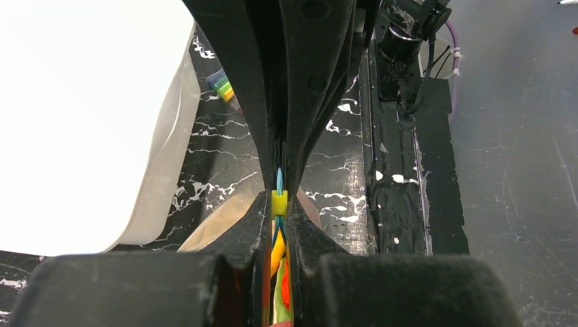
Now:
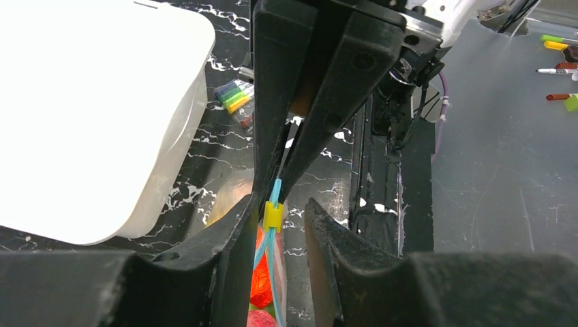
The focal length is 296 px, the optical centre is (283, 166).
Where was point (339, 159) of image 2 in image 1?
[348, 132]
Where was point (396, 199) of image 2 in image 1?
[415, 167]
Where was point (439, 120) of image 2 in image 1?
[452, 75]
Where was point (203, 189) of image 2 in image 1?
[209, 184]
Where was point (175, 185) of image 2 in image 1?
[179, 184]
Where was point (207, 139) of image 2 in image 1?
[206, 132]
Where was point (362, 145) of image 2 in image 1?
[371, 114]
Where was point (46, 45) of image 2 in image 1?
[20, 57]
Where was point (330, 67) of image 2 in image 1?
moved
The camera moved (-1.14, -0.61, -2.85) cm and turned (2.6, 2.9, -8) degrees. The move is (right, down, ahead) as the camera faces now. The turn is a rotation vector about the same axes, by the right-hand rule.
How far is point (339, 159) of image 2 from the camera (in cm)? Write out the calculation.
Match in image 1: (348, 132)
Lens distortion: small
Without the rotation = (348, 132) rotated by (-2.6, -2.9, 8) degrees = (335, 154)
Disparity in y = 154 − 159 = -5 px, too small to triangulate
Estimated depth ≈ 48.8 cm
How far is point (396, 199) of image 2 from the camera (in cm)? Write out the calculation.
Match in image 1: (415, 167)
Lens distortion: small
Without the rotation = (415, 167) rotated by (-2.6, -2.9, 8) degrees = (395, 197)
Disparity in y = 197 − 199 = -2 px, too small to triangulate
Estimated depth ≈ 47.0 cm
